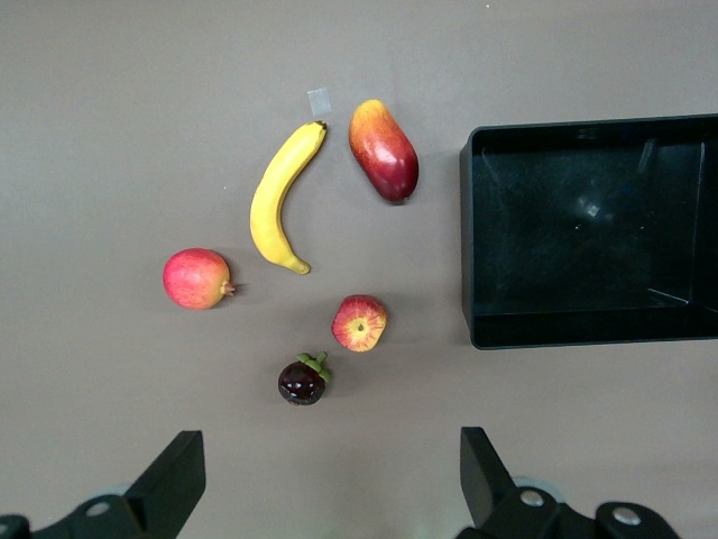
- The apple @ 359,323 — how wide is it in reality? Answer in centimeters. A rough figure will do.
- The apple @ 359,323: about 6 cm.
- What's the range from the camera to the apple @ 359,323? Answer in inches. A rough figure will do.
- Close to 21 in.
